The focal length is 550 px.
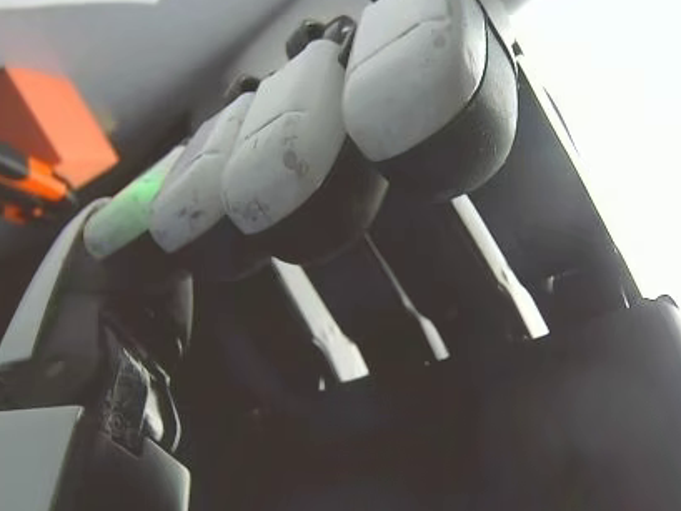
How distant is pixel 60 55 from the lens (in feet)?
1.02

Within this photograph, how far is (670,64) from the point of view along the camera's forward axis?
34.0 centimetres

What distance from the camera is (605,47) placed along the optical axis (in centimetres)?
35.2

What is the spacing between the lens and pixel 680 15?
12.72 inches

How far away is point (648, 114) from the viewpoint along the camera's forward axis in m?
0.36

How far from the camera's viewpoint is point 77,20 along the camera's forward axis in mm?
286

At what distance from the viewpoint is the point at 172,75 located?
44.6 cm

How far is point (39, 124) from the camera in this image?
0.29m

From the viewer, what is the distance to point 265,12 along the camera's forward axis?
432mm
